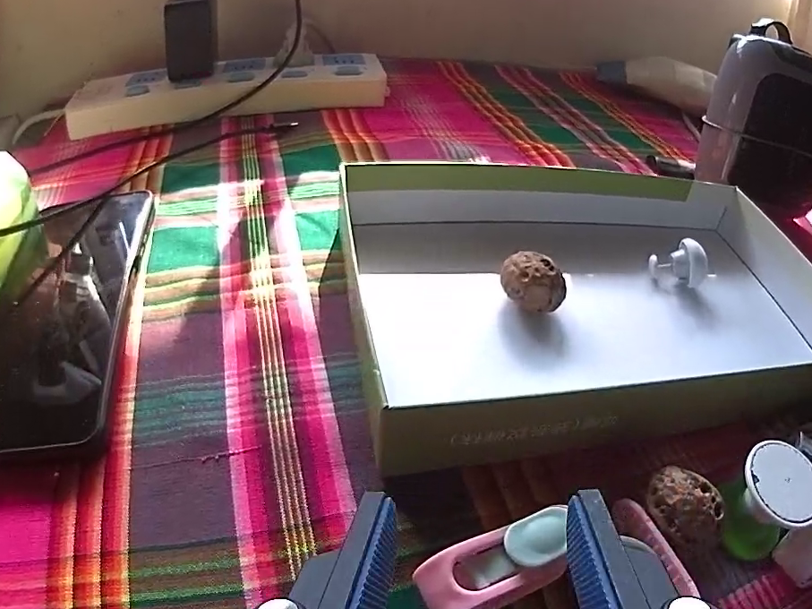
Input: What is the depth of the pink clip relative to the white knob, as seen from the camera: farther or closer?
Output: closer
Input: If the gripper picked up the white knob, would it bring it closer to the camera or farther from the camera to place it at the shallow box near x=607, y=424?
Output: closer
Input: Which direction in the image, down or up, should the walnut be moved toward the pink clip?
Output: down
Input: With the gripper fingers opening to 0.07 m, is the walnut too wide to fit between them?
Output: No.
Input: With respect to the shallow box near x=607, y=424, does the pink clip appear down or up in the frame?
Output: down
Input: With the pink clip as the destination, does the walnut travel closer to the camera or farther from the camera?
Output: closer
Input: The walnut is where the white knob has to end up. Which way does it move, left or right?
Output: left
